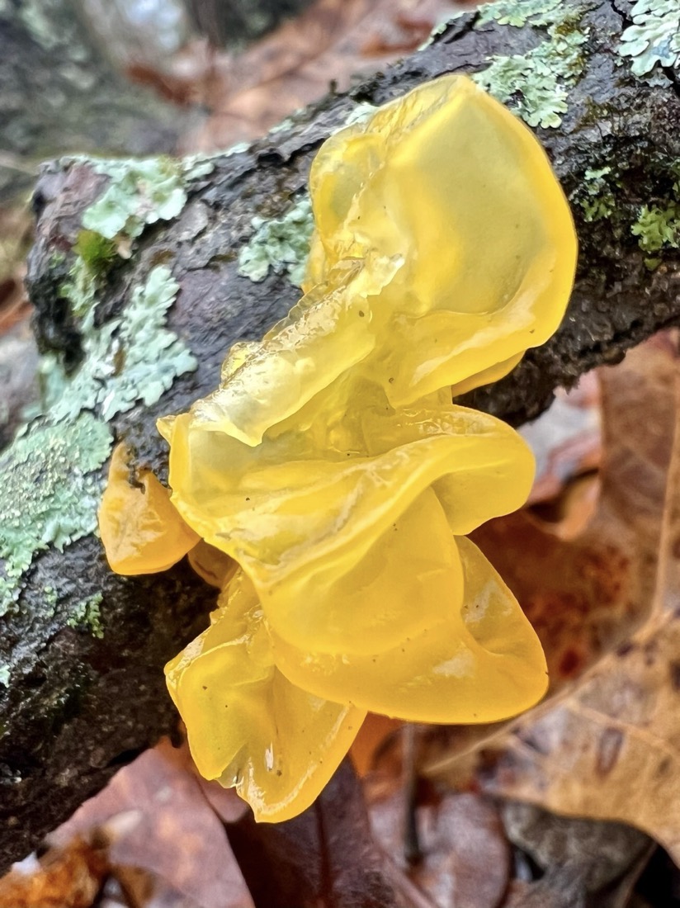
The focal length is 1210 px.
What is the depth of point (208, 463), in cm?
8.0
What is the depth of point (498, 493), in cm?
8.1
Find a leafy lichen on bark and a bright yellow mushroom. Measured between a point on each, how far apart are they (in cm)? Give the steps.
Leafy lichen on bark: at (280, 243), depth ≈ 9.4 cm
Bright yellow mushroom: at (371, 452), depth ≈ 8.3 cm
Difference in the image plane ≈ 1.8 cm
Depth difference = 9.4 - 8.3 = 1.1 cm
Distance = sqrt(difference in the image plane^2 + depth difference^2) = sqrt(1.8^2 + 1.1^2) = 2.1 cm
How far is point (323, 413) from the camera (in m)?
0.082
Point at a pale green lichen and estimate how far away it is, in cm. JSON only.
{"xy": [118, 352], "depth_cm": 9.7}
